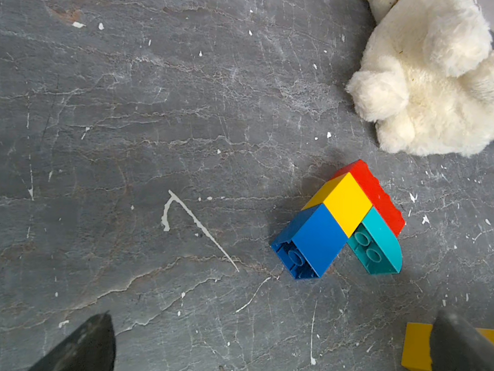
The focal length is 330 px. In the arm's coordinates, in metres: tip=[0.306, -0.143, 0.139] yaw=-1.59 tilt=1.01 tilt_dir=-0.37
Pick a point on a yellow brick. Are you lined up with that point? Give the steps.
Yellow brick: pixel (349, 205)
Where the gripper would land, going straight down: (171, 327)
Offset right in the picture ≈ 0.116 m
Offset up in the picture ≈ 0.077 m
Picture right, in the arm's axes = (cos(yaw), sin(yaw)) = (cos(-1.59), sin(-1.59)) = (-0.019, -1.000)
Picture up, in the arm's axes = (-sin(yaw), cos(yaw)) = (1.000, -0.019)
Move = offset right * picture right + offset up * picture up = 0.116 * (-0.019, -1.000) + 0.077 * (1.000, -0.019) = (0.075, -0.117) m
Target = tip + move = (0.306, -0.143) + (0.075, -0.117) = (0.381, -0.260) m
Length of the move = sqrt(0.075^2 + (-0.117)^2) = 0.139 m
Lined up (within 0.02 m)? 0.139 >= 0.02, so no
